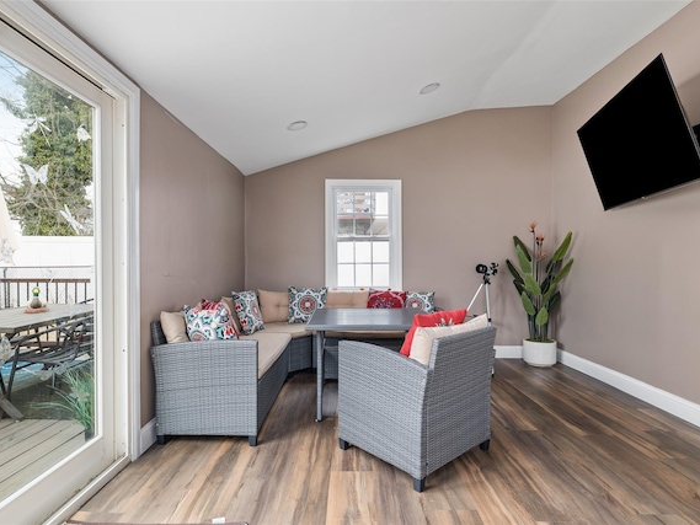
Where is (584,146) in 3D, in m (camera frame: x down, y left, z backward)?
(-1.08, -2.18, -3.51)

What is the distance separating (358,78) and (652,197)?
264 cm

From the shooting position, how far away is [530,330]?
4.34 meters

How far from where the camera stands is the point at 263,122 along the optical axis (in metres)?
3.27

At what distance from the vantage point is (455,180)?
4.67 meters

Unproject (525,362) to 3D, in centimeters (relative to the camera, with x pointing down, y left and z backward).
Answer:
(114, -202, -433)

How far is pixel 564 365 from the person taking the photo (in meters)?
4.24

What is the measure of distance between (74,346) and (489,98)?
4473mm

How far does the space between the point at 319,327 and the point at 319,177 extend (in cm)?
260

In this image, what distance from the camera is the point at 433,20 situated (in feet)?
7.92

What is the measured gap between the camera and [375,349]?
208 cm

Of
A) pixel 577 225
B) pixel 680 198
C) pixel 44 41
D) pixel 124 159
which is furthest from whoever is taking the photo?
pixel 577 225

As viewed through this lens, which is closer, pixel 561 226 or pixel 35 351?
pixel 35 351

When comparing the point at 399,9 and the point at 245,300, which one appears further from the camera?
the point at 245,300

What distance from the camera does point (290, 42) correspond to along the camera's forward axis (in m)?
2.22

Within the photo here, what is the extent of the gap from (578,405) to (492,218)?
233 centimetres

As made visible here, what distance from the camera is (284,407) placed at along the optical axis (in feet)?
9.87

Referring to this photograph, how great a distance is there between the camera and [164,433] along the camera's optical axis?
2.36 metres

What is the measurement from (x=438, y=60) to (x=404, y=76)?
0.95 ft

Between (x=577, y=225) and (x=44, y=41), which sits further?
(x=577, y=225)

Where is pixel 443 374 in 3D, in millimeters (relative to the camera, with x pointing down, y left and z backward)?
(567, -473, -1907)

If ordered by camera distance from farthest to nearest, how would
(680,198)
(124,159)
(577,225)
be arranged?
1. (577,225)
2. (680,198)
3. (124,159)

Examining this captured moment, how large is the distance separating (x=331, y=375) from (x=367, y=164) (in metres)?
2.58
